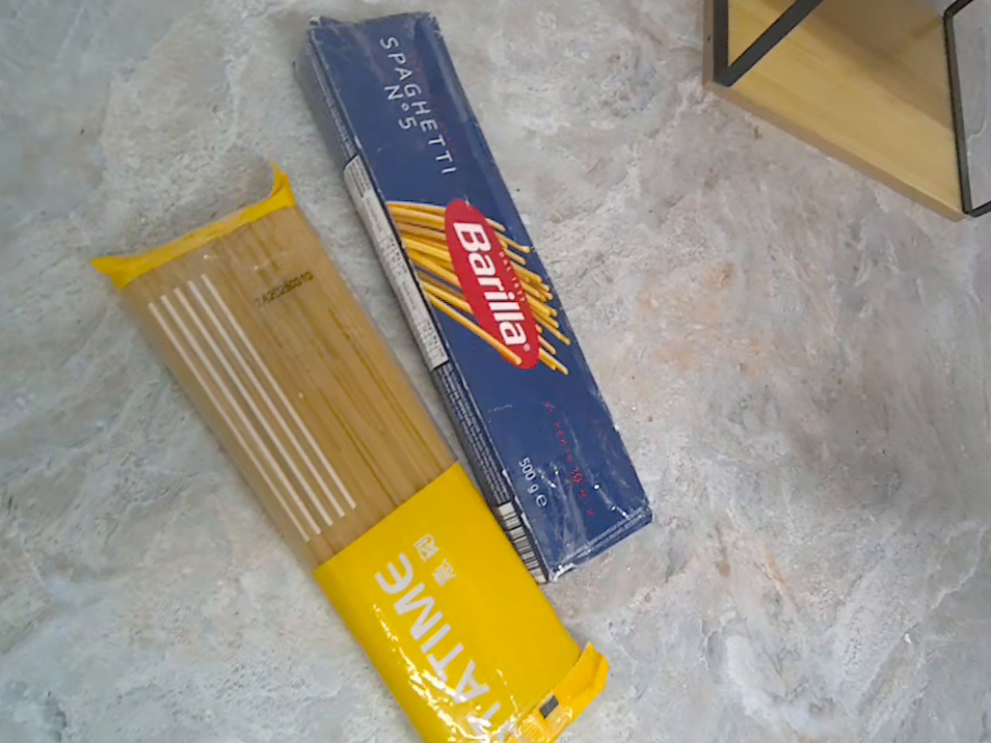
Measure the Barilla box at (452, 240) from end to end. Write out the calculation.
True size ≈ 26.4 cm
Edge pixels: (356, 22), (593, 557)
Apparent size = √((593 - 356)² + (557 - 22)²) = 585 px
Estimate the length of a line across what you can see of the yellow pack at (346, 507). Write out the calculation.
True size ≈ 7.5 cm
Edge pixels: (292, 543), (445, 443)
Apparent size = √((445 - 292)² + (543 - 443)²) = 183 px
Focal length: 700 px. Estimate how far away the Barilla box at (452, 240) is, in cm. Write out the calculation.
Depth = focal length · true size / apparent size = 700 · 26.4 / 585 = 31.6 cm
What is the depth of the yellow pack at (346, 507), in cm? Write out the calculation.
Depth = focal length · true size / apparent size = 700 · 7.5 / 183 = 28.7 cm
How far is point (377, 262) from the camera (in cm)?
34.8
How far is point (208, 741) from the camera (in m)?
0.27
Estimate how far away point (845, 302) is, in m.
0.53
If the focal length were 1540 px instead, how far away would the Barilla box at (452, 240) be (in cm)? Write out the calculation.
Depth = focal length · true size / apparent size = 1540 · 26.4 / 585 = 69.5 cm
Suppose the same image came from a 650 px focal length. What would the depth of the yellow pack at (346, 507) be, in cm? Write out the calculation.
Depth = focal length · true size / apparent size = 650 · 7.5 / 183 = 26.6 cm
